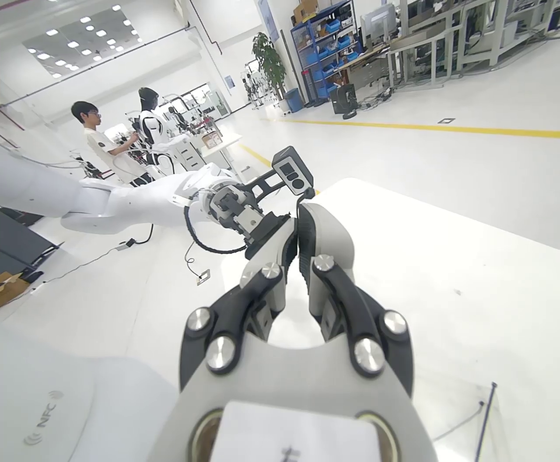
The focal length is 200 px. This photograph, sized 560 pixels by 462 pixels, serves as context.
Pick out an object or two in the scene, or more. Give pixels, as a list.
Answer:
- zip tie [302, 199]

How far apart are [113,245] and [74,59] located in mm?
5083

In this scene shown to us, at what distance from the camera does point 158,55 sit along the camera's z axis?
16.117 ft

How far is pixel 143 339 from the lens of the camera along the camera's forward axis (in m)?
1.460

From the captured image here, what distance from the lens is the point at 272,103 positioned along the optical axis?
5.537m

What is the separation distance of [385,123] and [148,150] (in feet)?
10.042

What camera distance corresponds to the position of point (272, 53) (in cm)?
431.8

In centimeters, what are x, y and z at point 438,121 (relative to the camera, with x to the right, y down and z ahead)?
(155.2, -103.8, 213.5)

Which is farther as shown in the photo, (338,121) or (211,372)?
(338,121)

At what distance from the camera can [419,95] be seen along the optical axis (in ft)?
9.349

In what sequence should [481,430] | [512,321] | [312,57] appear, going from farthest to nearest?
[312,57], [512,321], [481,430]

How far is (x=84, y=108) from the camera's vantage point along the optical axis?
1.978 meters

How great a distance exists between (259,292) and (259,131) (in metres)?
5.291

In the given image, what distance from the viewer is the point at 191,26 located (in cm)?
492.5

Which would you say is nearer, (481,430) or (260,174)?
(481,430)

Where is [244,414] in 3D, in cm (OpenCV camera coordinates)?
(-1.2, 4.6, 4.6)

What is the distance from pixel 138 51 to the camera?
4.758 meters

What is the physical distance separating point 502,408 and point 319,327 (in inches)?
10.42
